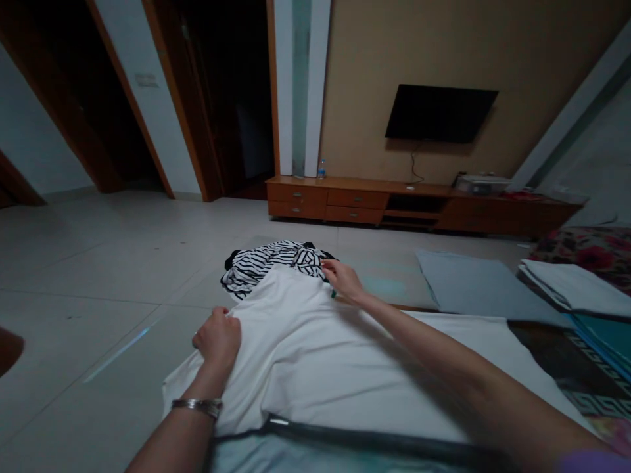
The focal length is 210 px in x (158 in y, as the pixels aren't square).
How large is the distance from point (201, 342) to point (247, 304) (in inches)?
5.06

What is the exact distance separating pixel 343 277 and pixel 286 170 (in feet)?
6.314

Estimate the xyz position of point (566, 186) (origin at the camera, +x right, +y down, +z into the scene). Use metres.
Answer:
(2.118, -0.559, 1.671)

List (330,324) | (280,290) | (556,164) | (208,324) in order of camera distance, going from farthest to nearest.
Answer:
(556,164) > (280,290) > (330,324) > (208,324)

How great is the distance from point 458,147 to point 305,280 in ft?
6.961

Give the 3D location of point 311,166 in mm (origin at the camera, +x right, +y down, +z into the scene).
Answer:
(-35, -889, 2002)

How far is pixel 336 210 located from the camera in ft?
5.947

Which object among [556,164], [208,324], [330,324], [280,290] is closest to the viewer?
[208,324]

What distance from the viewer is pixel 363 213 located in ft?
5.963

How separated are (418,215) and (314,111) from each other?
1.466 meters

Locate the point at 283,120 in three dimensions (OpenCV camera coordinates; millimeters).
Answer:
(-256, -1276, 1768)

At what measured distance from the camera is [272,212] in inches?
79.50

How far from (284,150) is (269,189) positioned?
0.505 meters

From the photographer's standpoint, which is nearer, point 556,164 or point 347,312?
point 347,312

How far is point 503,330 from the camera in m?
0.427

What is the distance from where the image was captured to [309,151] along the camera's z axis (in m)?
1.930

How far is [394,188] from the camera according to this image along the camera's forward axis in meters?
1.755

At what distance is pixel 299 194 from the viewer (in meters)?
1.842

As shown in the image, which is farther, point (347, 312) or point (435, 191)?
point (435, 191)

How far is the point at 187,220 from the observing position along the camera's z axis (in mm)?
2026

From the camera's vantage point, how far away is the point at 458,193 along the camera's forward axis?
5.869 ft

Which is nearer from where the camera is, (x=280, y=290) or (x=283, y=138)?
(x=280, y=290)

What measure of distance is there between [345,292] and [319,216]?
5.132ft
